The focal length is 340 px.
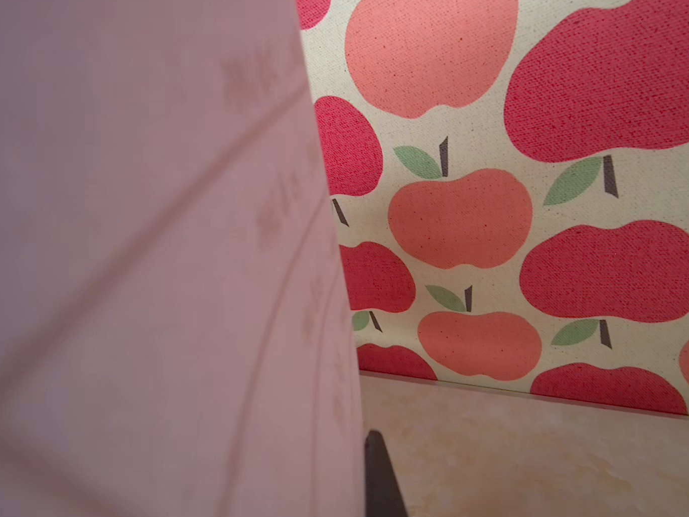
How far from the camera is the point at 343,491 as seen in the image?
2.91 inches

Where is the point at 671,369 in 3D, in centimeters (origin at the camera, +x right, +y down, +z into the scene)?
(41.5, 13.2, 40.6)

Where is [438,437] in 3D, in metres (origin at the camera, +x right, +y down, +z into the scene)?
(0.143, 0.251, 0.499)

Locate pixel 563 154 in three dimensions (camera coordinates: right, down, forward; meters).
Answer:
(0.238, -0.105, 0.354)

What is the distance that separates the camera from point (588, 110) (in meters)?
0.327

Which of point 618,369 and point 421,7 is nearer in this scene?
point 421,7

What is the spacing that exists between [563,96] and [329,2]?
275 mm

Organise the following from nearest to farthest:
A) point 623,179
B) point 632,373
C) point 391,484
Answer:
point 391,484, point 623,179, point 632,373

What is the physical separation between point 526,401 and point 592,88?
39.8 centimetres

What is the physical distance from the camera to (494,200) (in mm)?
411

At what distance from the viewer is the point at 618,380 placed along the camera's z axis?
44.7 centimetres

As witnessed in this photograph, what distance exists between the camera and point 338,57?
415 millimetres

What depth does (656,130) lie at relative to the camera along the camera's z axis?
30.9 centimetres

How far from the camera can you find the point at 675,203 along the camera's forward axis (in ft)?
1.075

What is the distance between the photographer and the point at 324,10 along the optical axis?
1.302 ft

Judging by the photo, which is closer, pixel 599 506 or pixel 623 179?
pixel 623 179

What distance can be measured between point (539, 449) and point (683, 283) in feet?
0.836

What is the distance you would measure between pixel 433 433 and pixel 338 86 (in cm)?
48.2

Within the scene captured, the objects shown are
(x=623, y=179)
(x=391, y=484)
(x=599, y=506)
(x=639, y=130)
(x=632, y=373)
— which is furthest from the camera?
(x=632, y=373)

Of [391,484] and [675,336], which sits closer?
[391,484]

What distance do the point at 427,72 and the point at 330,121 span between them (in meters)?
0.142

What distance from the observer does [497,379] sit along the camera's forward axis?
0.542 metres
